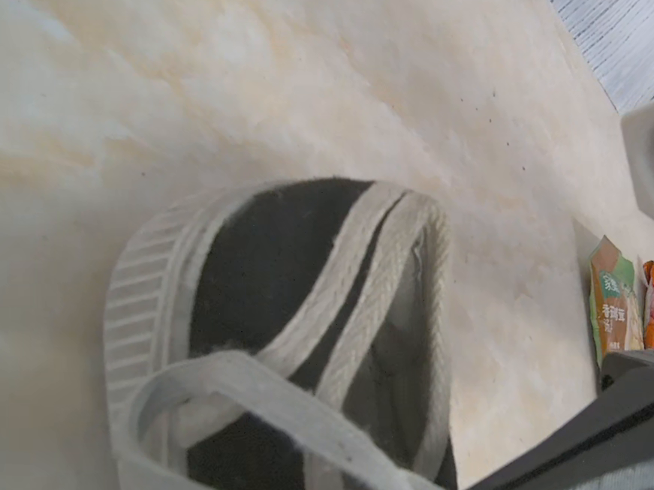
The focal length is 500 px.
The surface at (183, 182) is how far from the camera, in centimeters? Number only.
17.1

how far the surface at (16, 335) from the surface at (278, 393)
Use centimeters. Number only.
7.2

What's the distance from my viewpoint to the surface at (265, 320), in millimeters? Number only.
110

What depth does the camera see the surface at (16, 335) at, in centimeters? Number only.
13.2

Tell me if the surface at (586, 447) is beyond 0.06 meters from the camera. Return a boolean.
true

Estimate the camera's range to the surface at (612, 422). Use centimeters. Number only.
10.9

